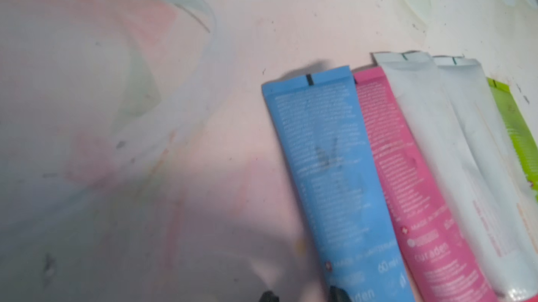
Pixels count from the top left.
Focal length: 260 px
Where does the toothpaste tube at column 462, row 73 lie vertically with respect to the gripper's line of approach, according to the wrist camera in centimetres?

up 4.9

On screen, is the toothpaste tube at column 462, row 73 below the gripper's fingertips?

no

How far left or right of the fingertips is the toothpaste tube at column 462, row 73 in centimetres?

right 11.0

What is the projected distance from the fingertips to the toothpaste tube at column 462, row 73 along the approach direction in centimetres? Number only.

11.8

